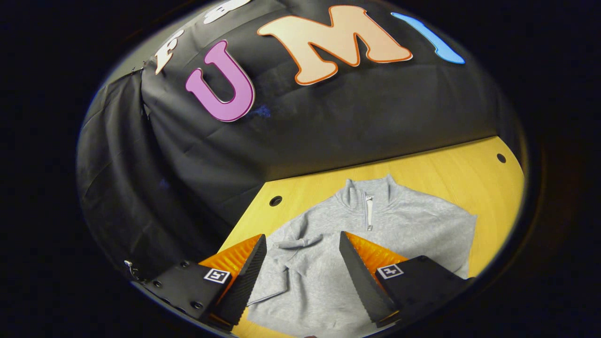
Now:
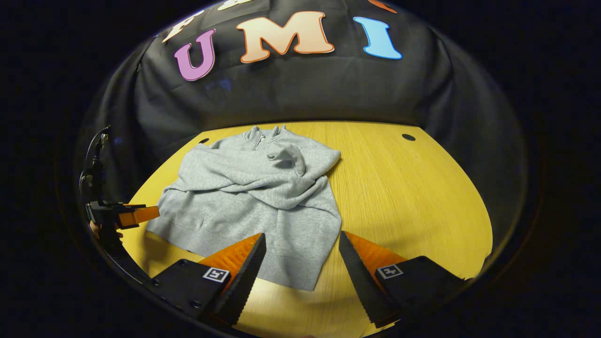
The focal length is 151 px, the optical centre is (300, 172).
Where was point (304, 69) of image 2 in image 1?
[392, 86]
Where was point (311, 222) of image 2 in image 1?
out of view
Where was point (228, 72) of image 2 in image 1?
[282, 102]
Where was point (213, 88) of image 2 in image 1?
[267, 129]
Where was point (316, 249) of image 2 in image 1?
out of view
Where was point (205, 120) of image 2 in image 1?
[266, 169]
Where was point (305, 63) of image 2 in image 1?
[390, 77]
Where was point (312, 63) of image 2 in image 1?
[398, 76]
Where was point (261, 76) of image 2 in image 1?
[335, 103]
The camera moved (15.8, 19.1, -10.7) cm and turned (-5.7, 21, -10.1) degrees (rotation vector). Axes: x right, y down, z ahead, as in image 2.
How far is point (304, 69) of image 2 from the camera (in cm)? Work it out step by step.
Same point in image 1: (392, 86)
Lens distortion: too large to triangulate
Depth ≈ 44.3 cm
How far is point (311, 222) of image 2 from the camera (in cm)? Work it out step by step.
Same point in image 1: out of view, so can't triangulate
Depth ≈ 22.8 cm
